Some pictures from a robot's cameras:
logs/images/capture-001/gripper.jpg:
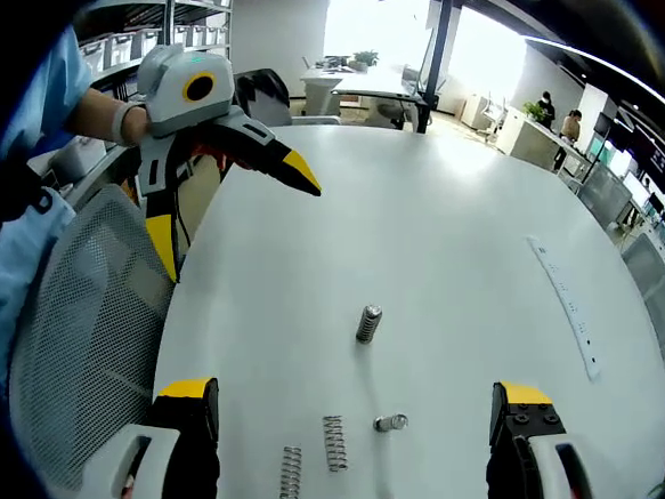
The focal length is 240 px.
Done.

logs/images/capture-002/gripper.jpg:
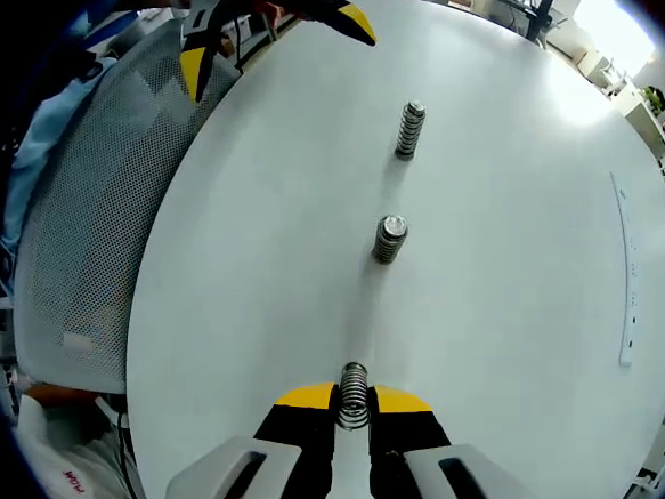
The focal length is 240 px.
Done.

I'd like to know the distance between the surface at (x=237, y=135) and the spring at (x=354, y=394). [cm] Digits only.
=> 23.9
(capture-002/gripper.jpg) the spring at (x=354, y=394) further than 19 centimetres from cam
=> Nope.
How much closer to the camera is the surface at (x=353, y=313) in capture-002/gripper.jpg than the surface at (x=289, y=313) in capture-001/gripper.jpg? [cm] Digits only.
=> 8.2
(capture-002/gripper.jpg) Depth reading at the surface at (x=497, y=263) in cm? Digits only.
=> 15.6
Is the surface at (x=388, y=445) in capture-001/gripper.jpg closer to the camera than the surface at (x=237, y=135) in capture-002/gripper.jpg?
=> Yep.
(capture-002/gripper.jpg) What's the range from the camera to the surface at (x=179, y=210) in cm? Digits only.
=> 19.5
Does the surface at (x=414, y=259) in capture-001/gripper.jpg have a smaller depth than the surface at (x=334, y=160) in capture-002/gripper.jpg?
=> Nope.
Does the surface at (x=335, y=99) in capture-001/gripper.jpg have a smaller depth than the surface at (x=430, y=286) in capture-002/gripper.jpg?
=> Nope.
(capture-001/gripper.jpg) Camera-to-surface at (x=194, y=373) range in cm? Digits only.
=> 18.6
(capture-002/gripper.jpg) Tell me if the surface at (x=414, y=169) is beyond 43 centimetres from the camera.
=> Nope.
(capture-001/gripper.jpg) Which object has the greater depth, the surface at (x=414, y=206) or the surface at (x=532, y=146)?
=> surface at (x=532, y=146)
